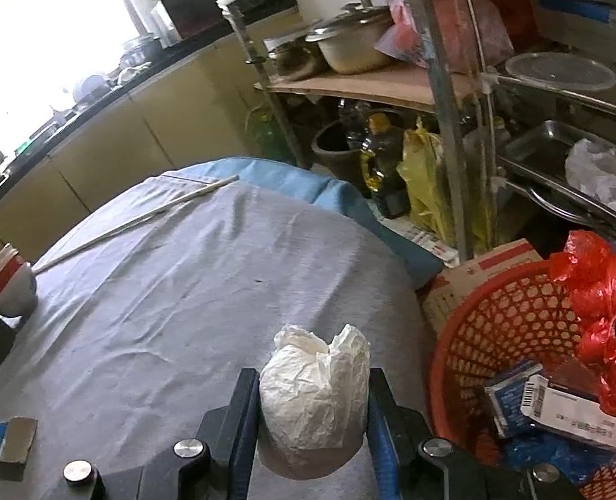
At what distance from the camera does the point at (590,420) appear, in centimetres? I'd estimate 23.2 centimetres.
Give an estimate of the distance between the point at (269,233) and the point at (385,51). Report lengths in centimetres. Estimated: 47.7 centimetres.
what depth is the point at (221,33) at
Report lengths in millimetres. 1424 millimetres, roughly.
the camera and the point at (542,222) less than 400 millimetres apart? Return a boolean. false
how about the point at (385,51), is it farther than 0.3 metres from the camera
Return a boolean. true
